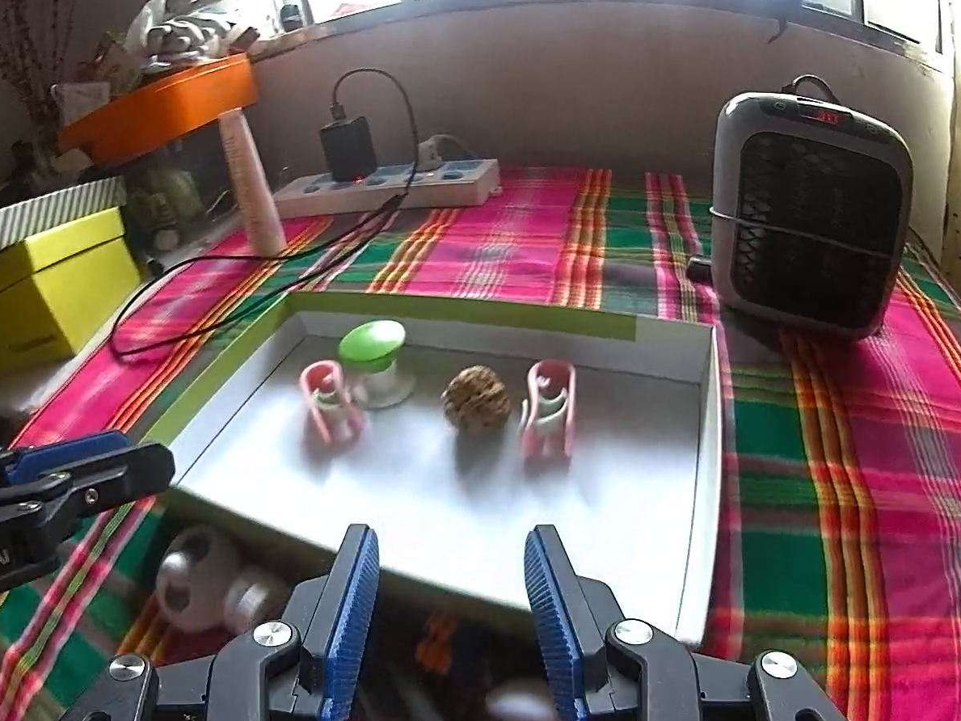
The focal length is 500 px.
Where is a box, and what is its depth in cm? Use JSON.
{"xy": [30, 307], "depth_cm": 34.7}
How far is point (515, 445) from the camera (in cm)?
21.7
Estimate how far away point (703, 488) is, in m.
0.166
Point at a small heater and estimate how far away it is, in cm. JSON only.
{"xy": [811, 208], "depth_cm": 18.7}
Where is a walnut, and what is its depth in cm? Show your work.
Pixel: (474, 402)
Endpoints: (444, 411), (505, 389)
Apparent size = √((505 - 444)² + (411 - 389)²) = 65 px
Real size ≈ 2.7 cm
Depth = focal length · real size / apparent size = 500 · 2.7 / 65 = 20.8 cm
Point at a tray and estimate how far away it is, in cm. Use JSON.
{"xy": [452, 504], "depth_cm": 19.9}
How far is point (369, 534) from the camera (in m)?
0.114
